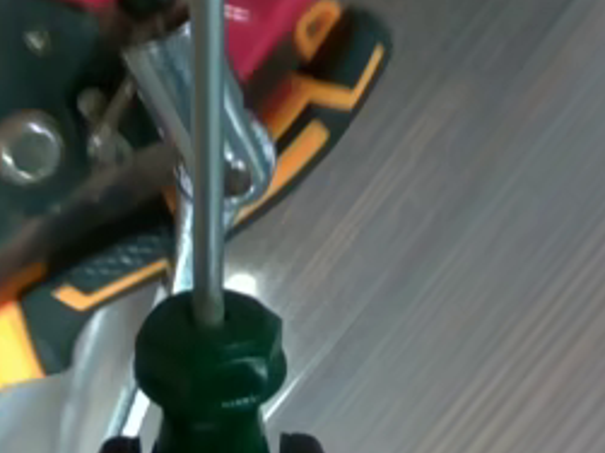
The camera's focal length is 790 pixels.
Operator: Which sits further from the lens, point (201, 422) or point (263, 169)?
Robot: Point (263, 169)
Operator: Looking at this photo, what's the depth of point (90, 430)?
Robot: 18.2 centimeters
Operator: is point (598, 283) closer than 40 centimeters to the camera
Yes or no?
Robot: Yes
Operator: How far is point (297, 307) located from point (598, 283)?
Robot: 9.0 centimeters
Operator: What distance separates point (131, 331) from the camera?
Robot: 17.6 centimeters
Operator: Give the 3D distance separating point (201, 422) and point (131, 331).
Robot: 9.3 centimeters
